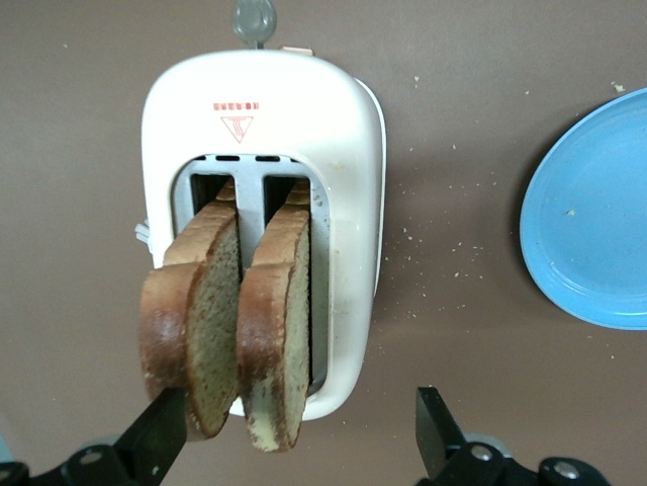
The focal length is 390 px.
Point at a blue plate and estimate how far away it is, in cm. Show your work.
Location: (584, 203)
Opposite edges: (583, 118), (583, 319)
Span in pixels = 319 - 118 = 201 px
True span ≈ 16.9 cm
Distance from the camera = focal length · true span / span in pixels = 390 · 16.9 / 201 = 32.8 cm
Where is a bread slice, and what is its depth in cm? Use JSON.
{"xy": [273, 348], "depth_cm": 15.1}
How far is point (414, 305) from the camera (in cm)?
38.5
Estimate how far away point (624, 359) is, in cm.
37.0
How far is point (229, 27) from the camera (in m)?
0.333
